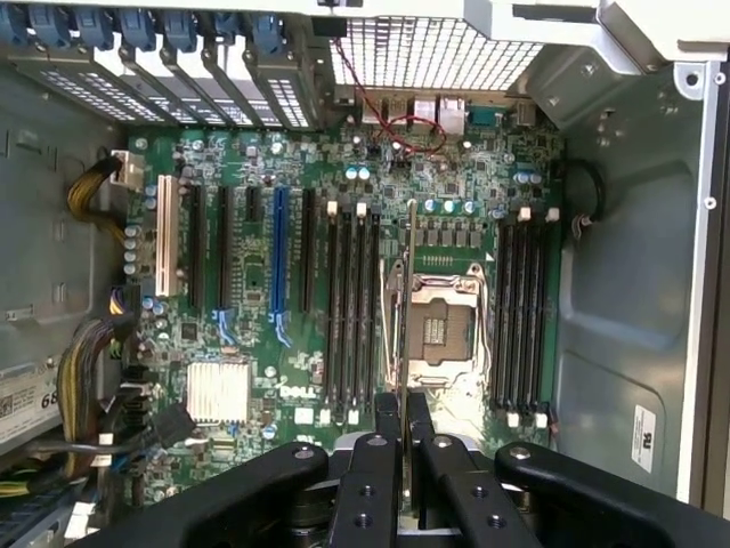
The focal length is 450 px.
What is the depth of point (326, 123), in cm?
32.9
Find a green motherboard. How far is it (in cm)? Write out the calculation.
Location: (269, 325)
Opposite edges: (141, 315), (556, 290)
Size in pixels = sqrt((556 - 141)**2 + (315 - 290)**2) = 416 px
Real size ~ 30.3 cm
Distance from the camera = focal length * real size / size in pixels = 450 * 30.3 / 416 = 32.8 cm
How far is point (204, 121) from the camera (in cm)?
31.7
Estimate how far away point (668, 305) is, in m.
0.208
